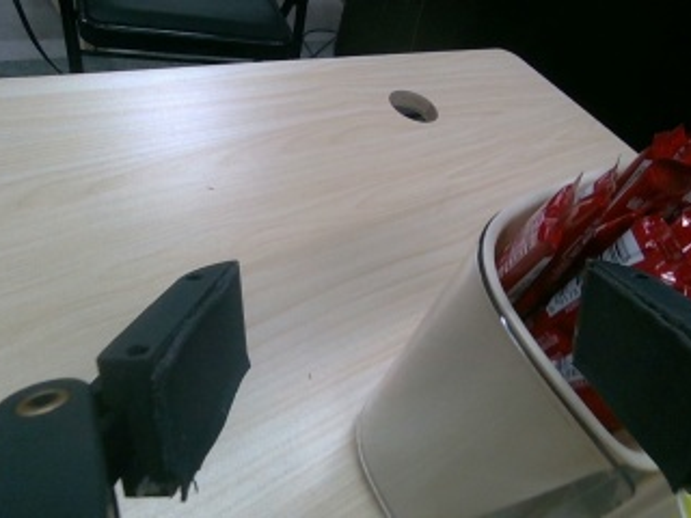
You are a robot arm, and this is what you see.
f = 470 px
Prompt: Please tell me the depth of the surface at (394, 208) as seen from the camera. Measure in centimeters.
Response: 34.1 cm.

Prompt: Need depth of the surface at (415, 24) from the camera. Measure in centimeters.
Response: 132.8 cm.

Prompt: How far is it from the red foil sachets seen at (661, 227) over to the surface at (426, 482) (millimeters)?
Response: 117 mm.

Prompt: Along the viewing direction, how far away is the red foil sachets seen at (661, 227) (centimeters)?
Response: 12.8 cm.

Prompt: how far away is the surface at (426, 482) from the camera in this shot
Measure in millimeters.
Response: 171 mm.

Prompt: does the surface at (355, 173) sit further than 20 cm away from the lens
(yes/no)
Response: Yes.

